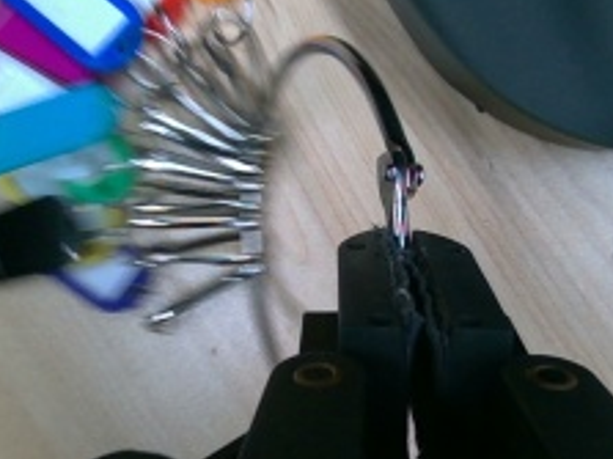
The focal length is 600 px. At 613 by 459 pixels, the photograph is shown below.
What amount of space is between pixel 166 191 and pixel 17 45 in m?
0.06

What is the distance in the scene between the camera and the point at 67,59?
0.17m

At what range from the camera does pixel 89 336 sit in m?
0.20

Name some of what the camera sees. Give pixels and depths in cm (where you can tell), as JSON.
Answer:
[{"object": "ring", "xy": [347, 83]}, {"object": "tags", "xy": [64, 138], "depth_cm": 16.3}]

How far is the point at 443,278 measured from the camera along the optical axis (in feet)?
0.29

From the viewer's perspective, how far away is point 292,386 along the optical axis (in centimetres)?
7.1

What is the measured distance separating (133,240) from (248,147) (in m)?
0.05

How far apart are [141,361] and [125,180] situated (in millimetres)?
59

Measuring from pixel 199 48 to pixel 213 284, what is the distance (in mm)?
71

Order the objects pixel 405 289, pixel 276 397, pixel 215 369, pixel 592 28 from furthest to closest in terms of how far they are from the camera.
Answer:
pixel 215 369
pixel 592 28
pixel 405 289
pixel 276 397

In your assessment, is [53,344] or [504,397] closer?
[504,397]

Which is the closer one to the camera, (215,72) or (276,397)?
(276,397)

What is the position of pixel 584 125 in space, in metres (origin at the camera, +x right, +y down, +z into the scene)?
(0.081, -0.031, 0.171)

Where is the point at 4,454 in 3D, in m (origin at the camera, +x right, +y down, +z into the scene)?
(-0.101, 0.076, 0.204)

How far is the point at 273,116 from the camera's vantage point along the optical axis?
180 mm

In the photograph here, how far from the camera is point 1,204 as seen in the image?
191 millimetres

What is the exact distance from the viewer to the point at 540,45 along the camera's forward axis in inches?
6.70

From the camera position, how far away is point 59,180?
0.585 feet
